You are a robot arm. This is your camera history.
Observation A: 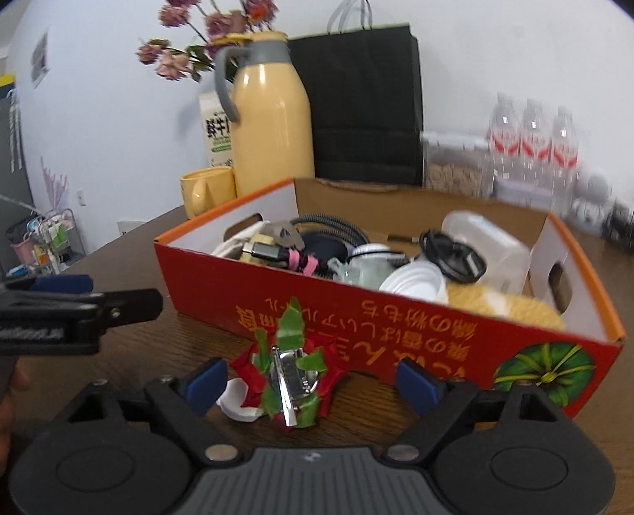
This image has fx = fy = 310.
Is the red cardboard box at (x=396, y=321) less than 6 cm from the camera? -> no
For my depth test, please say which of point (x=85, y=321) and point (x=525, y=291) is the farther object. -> point (x=525, y=291)
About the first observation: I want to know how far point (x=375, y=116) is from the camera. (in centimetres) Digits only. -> 49.4
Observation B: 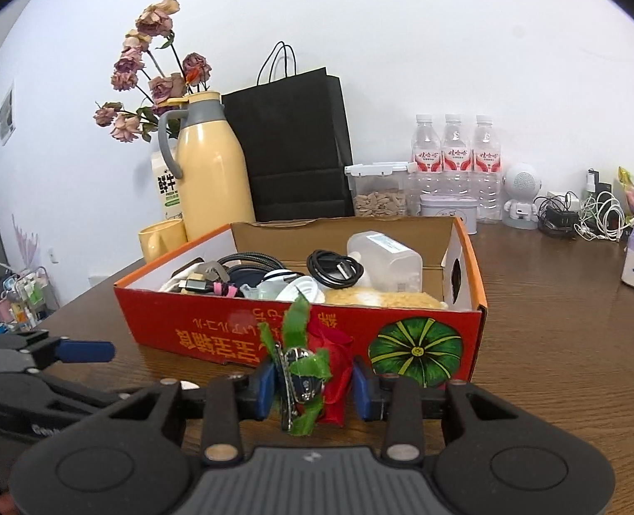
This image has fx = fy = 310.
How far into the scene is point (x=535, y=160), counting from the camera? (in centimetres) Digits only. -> 52.4
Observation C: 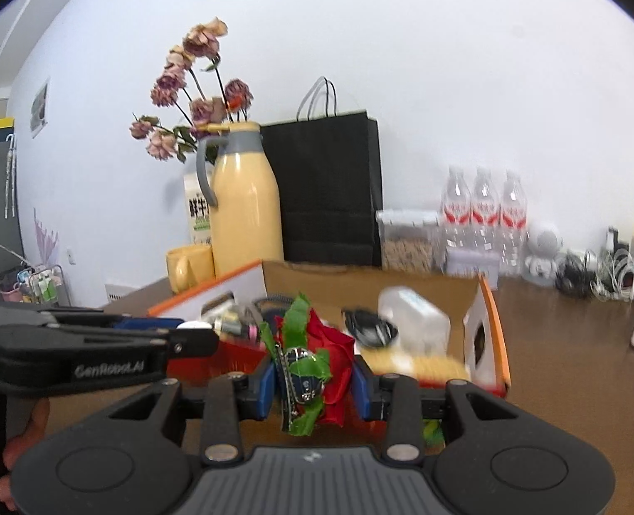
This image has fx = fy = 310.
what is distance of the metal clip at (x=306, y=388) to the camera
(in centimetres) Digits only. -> 11.8
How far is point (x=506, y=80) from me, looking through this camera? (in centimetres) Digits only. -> 49.9
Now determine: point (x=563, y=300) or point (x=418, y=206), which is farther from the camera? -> point (x=418, y=206)
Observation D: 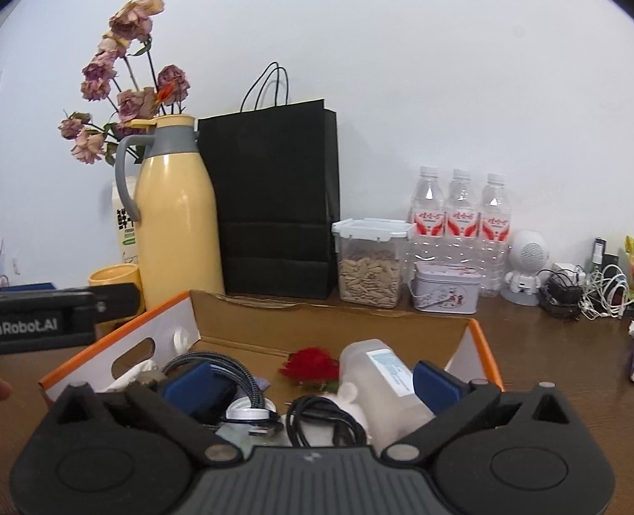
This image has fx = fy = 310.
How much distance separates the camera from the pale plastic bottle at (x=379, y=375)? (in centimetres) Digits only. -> 20.1
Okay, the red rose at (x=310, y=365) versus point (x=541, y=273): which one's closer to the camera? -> red rose at (x=310, y=365)
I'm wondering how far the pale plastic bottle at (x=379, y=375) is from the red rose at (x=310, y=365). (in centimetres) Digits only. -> 7.9
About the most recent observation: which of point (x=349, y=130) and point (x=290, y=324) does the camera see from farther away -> point (x=349, y=130)
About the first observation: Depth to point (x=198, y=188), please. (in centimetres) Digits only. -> 44.6
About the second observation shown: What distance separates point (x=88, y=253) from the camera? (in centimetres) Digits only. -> 109.3
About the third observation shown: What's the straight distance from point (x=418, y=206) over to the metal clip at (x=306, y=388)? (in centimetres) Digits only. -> 60.3
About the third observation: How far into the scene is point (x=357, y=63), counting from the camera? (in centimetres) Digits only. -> 61.6
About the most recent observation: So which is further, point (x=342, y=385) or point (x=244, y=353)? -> point (x=244, y=353)
